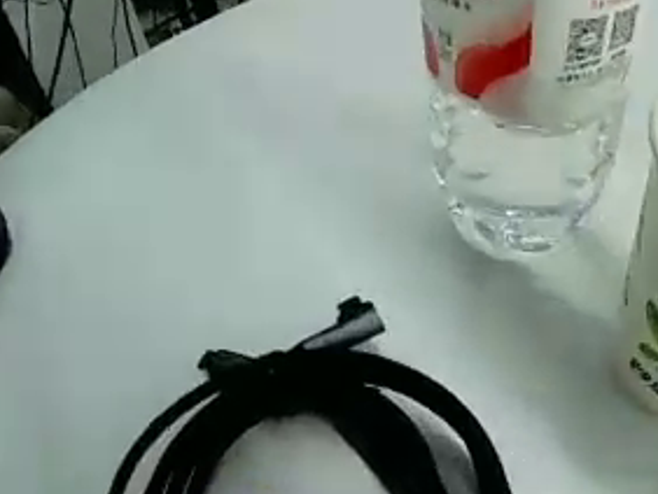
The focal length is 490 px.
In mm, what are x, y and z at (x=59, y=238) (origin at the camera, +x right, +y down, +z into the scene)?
(-144, -9, 234)

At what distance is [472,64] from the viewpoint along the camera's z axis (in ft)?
0.358

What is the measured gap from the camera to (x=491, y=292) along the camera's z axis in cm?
15.3

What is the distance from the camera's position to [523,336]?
14.0 cm

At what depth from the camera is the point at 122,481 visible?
12.4 centimetres

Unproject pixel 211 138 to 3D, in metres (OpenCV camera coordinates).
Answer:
(-0.063, -0.057, 0.250)

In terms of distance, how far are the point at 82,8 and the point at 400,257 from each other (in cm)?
156.4

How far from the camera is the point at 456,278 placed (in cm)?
16.0

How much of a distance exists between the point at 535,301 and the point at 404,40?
7.67 inches

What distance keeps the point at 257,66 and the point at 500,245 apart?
0.671 feet

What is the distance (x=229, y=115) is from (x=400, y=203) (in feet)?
0.404

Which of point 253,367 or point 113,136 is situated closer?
point 253,367

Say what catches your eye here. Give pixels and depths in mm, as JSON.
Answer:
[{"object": "white round table", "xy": [192, 201], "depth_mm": 219}]

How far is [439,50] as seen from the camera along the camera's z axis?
119 mm

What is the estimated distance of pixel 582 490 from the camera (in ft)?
0.349

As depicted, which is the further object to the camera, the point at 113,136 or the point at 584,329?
the point at 113,136

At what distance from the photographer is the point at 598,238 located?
15.6 centimetres

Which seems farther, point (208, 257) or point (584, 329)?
point (208, 257)
